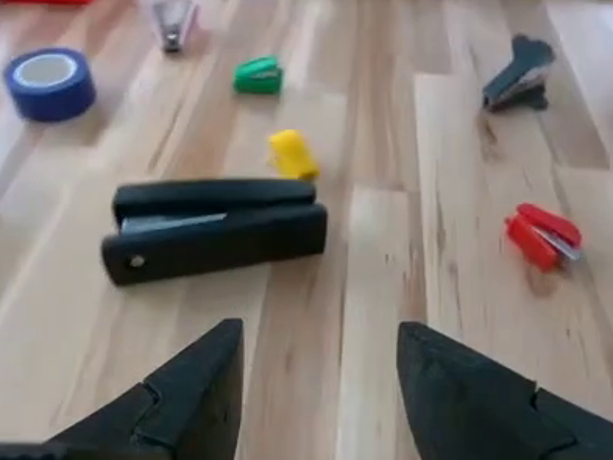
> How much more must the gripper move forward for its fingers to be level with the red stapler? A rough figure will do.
About 18 cm along the axis.
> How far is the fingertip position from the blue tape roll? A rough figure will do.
I'd put it at 35 cm.
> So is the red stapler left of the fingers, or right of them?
It's right for the red stapler.
